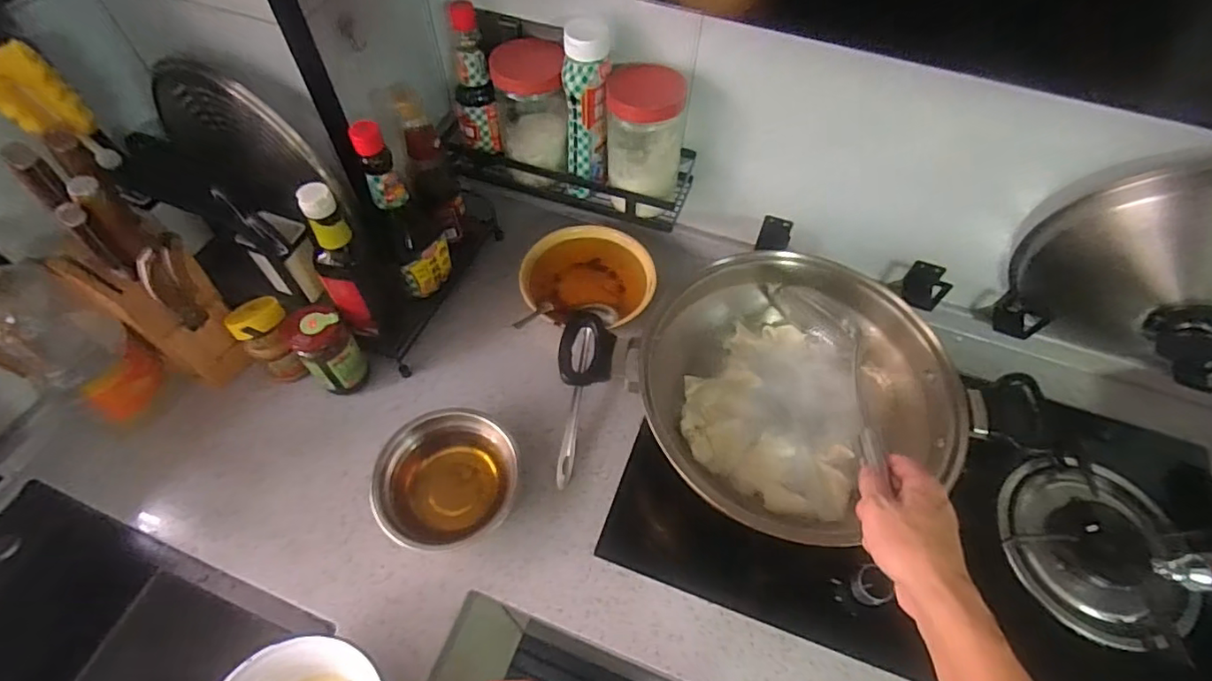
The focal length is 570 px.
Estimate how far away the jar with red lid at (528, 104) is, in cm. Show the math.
Opposite edges: (527, 37), (535, 187)
Physical span ~ 20.1 cm
Span in pixels = sqrt((535 - 527)**2 + (187 - 37)**2) = 150 px
Depth = focal length * physical span / span in pixels = 570 * 20.1 / 150 = 76.4 cm
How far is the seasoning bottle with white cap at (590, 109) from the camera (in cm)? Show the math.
Opposite edges: (589, 16), (581, 179)
Physical span ~ 20.6 cm
Span in pixels = sqrt((589 - 581)**2 + (179 - 16)**2) = 163 px
Depth = focal length * physical span / span in pixels = 570 * 20.6 / 163 = 72.0 cm
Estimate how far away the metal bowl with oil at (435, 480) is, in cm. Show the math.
Opposite edges: (370, 480), (518, 479)
Physical span ~ 17.7 cm
Span in pixels = sqrt((518 - 370)**2 + (480 - 479)**2) = 148 px
Depth = focal length * physical span / span in pixels = 570 * 17.7 / 148 = 68.2 cm
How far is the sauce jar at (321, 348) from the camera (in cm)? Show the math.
Opposite edges: (300, 308), (356, 391)
Physical span ~ 12.8 cm
Span in pixels = sqrt((356 - 300)**2 + (391 - 308)**2) = 100 px
Depth = focal length * physical span / span in pixels = 570 * 12.8 / 100 = 73.0 cm
